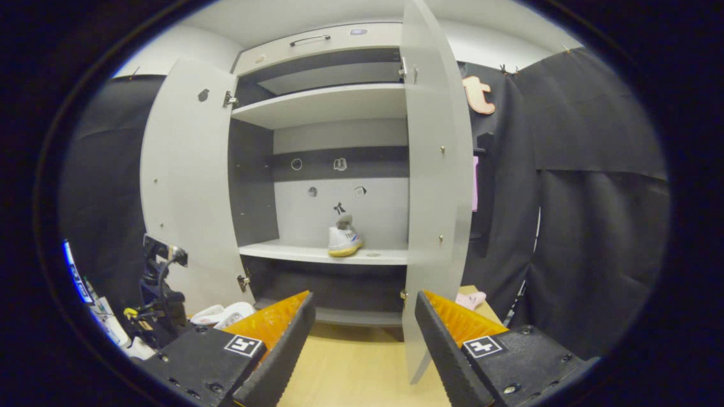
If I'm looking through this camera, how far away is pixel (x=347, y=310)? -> Around 50.5 cm.
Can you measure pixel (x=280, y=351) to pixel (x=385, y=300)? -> Around 56.2 cm.
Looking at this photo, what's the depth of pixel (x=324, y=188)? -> Around 72.0 cm.
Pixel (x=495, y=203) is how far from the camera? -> Around 84.9 cm.
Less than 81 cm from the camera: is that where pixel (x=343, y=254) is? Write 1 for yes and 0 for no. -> 1
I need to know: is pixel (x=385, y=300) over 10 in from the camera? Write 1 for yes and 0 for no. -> 1
